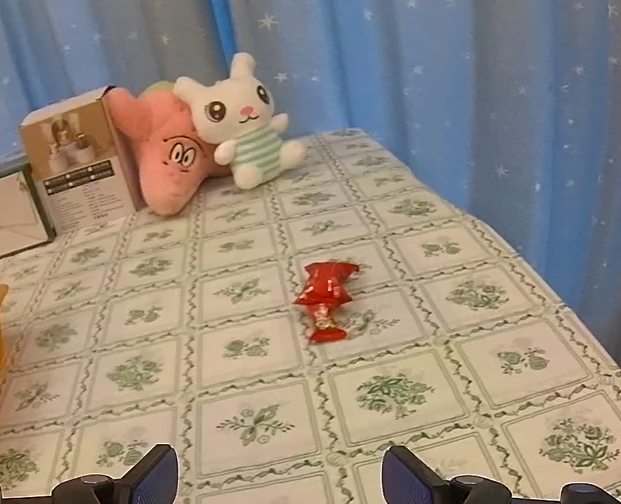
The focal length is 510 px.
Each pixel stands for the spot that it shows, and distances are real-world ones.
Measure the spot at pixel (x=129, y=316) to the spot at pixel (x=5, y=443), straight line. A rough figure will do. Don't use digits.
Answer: Eighteen centimetres
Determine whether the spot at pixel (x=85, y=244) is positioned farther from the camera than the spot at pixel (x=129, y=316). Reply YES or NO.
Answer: YES
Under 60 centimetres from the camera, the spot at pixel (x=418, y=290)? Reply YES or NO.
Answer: YES
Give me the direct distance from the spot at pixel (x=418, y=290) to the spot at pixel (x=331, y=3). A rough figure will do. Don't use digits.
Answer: Fifty-nine centimetres
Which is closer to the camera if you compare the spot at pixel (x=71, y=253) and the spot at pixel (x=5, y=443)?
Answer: The spot at pixel (x=5, y=443)
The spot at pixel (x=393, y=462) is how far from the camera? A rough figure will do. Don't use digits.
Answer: Twelve centimetres
